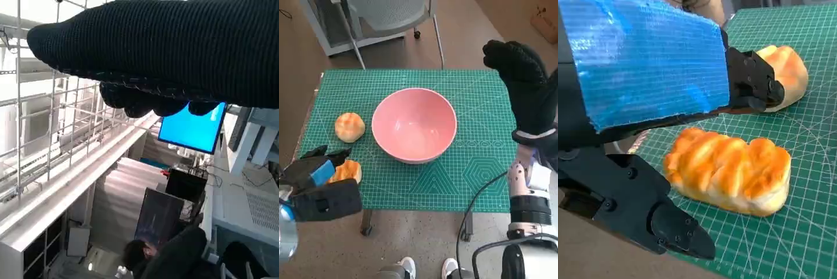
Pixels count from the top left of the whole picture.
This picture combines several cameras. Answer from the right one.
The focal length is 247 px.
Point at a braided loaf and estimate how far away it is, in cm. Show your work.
Location: (727, 176)
Endpoints: (721, 208), (731, 138)
Size in pixels = sqrt((731 - 721)**2 + (208 - 138)**2) = 71 px
Real size ~ 5.9 cm
Distance = focal length * real size / size in pixels = 247 * 5.9 / 71 = 20.5 cm
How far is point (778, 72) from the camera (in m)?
0.250
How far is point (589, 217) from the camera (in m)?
0.074
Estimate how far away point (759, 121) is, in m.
0.271
